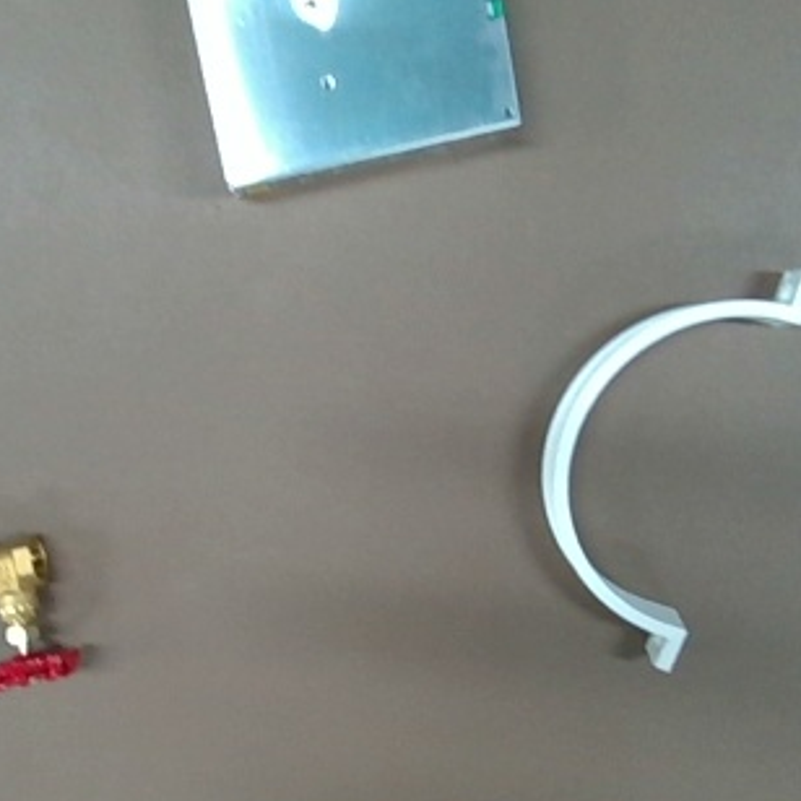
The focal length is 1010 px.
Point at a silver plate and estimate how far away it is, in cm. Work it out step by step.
Location: (349, 29)
Edge pixels: (203, 73), (502, 3)
Span in pixels = sqrt((502 - 203)**2 + (73 - 3)**2) = 307 px
True span ~ 12.9 cm
Distance = focal length * true span / span in pixels = 1010 * 12.9 / 307 = 42.4 cm
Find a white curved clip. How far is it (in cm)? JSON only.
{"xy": [789, 313], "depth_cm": 45.6}
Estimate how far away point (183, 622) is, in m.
0.529
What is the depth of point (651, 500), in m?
0.503
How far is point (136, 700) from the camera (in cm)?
54.0
